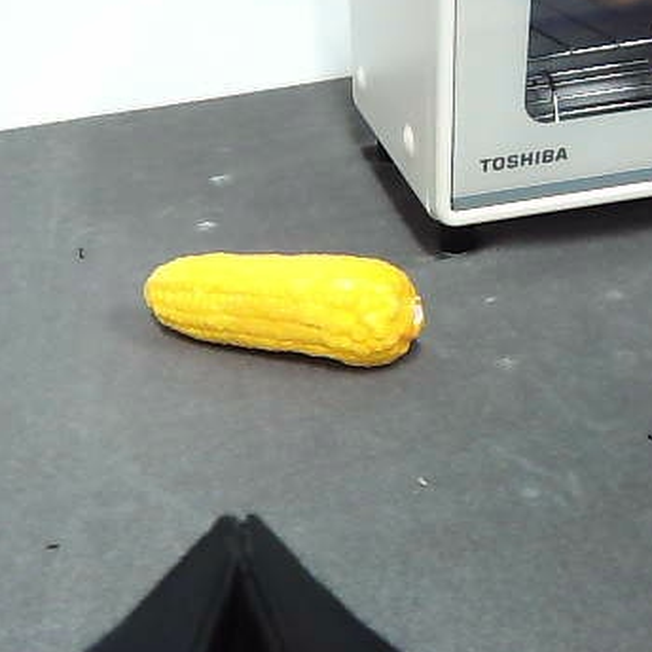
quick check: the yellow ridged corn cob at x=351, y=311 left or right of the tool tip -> Right, judging by the image.
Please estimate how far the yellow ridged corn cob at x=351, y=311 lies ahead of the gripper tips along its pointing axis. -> Still 22.7 centimetres.
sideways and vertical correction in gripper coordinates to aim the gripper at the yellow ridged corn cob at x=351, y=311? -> It's 4.5 centimetres right and 2.8 centimetres down in the gripper's frame.
